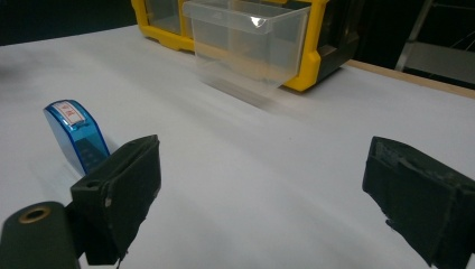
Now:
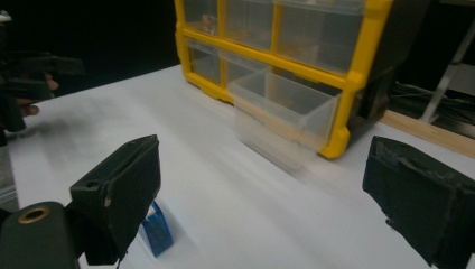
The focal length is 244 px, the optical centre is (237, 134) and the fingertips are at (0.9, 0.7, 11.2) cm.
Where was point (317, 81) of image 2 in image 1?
[285, 1]
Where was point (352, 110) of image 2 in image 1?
[322, 33]
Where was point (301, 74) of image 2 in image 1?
out of view
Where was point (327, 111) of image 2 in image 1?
[296, 33]
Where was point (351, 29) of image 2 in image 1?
out of view
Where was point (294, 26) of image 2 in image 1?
out of view
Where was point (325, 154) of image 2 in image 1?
[295, 86]
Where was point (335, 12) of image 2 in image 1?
out of view
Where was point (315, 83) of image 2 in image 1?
[282, 3]
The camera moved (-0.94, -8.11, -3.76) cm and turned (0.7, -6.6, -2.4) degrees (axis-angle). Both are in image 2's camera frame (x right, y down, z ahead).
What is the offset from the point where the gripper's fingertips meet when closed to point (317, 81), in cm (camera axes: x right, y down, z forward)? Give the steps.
Match in image 1: (285, 1)
Lens distortion: small
Corrected for the turn = (285, 1) rotated by (-0.7, 6.6, 2.4) degrees = (320, 4)
Shift in y = 4 - 81 = -77 px
Pixels from centre = 4 - 134 = -130 px
Depth = (focal length · move down - pixels from centre · move ahead) / shift = (244 · (-8.11) - (-130) · (-3.76)) / (-77) = (-1978.84 - 488.8) / (-77) = -2467.64 / (-77) = 32.0 cm
Right of the camera = (x - centre x) · depth / focal length = (317 - 237) · 32.0 / 244 = 10.5 cm
Down from the camera = (y - centre y) · depth / focal length = (81 - 134) · 32.0 / 244 = -7.0 cm
Offset = (right, down, depth) - fingertips = (10.5, -7.0, 32.0) - (0.9, 0.7, 11.2) = (9.6, -7.7, 20.8) cm
Is that point where the fingertips would close? no
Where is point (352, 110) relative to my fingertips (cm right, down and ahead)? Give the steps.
Match in image 1: (322, 33)
Lens distortion: small
Corrected for the turn = (322, 33) rotated by (-0.7, 6.6, 2.4) degrees = (359, 36)
Shift in y = 36 - 110 = -74 px
Pixels from centre = 36 - 134 = -98 px
Depth = (focal length · move down - pixels from centre · move ahead) / shift = (244 · (-8.11) - (-98) · (-3.76)) / (-74) = (-1978.84 - 368.48) / (-74) = -2347.32 / (-74) = 31.7 cm
Right of the camera = (x - centre x) · depth / focal length = (352 - 237) · 31.7 / 244 = 14.9 cm
Down from the camera = (y - centre y) · depth / focal length = (110 - 134) · 31.7 / 244 = -3.1 cm
Offset = (right, down, depth) - fingertips = (14.9, -3.1, 31.7) - (0.9, 0.7, 11.2) = (14.0, -3.8, 20.5) cm
Is that point where the fingertips would close? no
